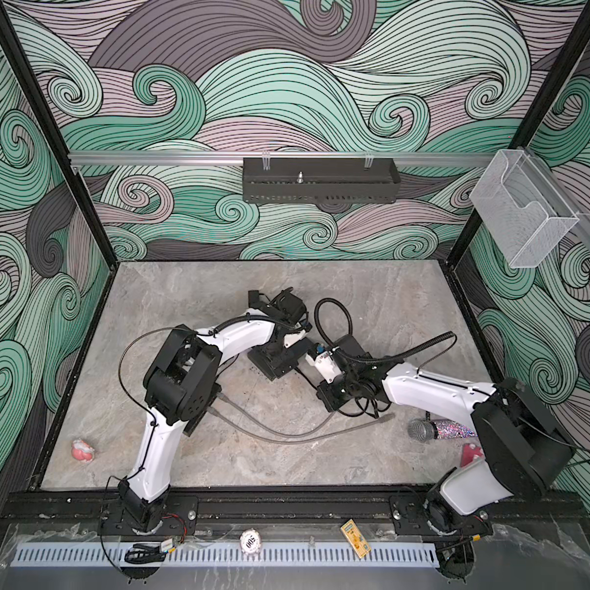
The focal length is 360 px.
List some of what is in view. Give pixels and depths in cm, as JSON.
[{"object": "upper grey ethernet cable", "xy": [254, 419], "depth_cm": 88.6}, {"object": "yellow tag", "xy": [362, 546], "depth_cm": 70.1}, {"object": "red yellow wire bundle", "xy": [185, 532], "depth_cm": 72.0}, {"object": "white slotted cable duct", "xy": [258, 554], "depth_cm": 70.6}, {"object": "black base rail", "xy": [178, 513], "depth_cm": 75.4}]
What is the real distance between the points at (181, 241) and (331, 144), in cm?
59.6
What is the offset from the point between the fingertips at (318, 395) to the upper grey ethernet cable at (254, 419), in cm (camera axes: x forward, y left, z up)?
-1.3, 15.9, -5.6
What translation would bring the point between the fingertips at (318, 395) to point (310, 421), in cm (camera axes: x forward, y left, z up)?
-1.4, 2.2, -6.1
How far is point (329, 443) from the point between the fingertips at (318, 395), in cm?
11.5
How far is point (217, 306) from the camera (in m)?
1.127
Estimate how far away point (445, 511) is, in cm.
64.6
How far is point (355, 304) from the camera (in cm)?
113.5
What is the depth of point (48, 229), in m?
0.933
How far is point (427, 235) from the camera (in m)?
1.233
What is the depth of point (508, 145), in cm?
97.0
